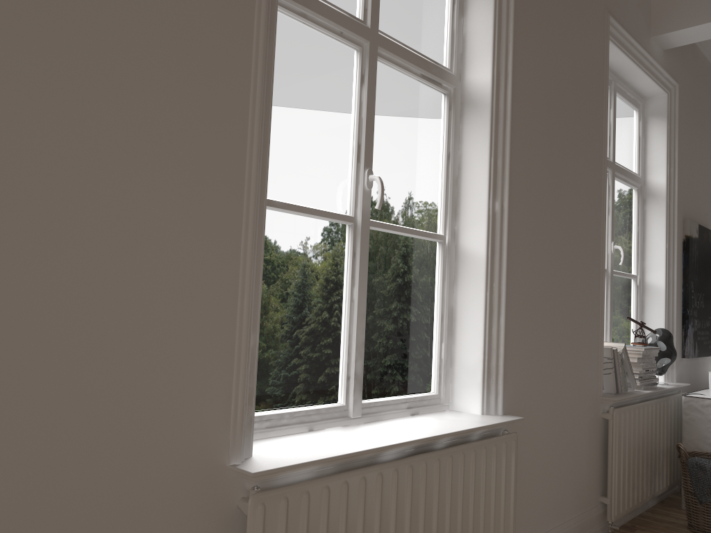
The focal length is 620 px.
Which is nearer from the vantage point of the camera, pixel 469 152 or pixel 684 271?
pixel 469 152

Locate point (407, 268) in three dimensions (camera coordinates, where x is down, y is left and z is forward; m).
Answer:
(0.01, -0.19, 2.24)

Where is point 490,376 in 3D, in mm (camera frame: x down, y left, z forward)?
(412, -505, 2303)

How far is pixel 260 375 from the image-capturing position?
1.74 meters

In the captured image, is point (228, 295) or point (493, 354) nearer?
point (228, 295)

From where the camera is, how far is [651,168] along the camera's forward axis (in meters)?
4.01

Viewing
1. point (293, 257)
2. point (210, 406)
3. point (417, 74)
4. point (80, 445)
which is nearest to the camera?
point (80, 445)

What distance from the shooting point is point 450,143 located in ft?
7.92

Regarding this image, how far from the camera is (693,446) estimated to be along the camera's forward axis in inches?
135

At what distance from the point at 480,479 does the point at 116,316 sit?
1367mm

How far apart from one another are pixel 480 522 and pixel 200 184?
1.45 metres

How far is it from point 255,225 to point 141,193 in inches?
11.9

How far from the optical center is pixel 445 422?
208 cm

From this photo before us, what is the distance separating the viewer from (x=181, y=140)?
133 centimetres

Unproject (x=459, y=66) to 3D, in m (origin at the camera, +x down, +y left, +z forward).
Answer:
(-0.79, -0.42, 2.45)

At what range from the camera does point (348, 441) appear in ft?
5.61

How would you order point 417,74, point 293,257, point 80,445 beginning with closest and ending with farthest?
point 80,445
point 293,257
point 417,74

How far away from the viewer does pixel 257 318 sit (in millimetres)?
1503

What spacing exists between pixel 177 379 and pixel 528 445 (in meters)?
1.64

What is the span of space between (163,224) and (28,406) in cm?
43

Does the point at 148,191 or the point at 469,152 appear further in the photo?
the point at 469,152

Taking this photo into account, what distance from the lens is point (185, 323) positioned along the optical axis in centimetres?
133

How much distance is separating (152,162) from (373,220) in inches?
37.3
